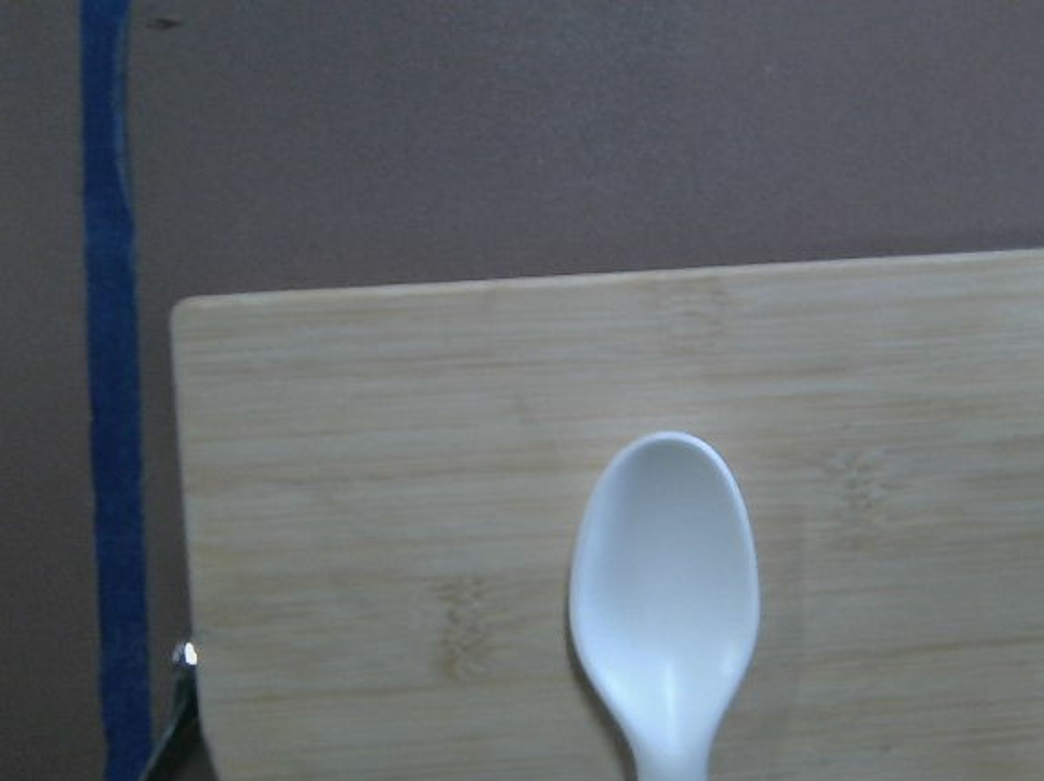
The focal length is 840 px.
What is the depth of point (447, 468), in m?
0.153
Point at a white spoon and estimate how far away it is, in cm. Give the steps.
Position in the image: (664, 601)
Edge pixels: (574, 652), (753, 652)
Size in the image = 753 - 574 = 179 px
Actual size ≈ 3.1 cm
Depth = focal length × actual size / size in the image = 840 × 3.1 / 179 = 14.5 cm
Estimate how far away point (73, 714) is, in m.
0.165
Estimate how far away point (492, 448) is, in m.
0.153
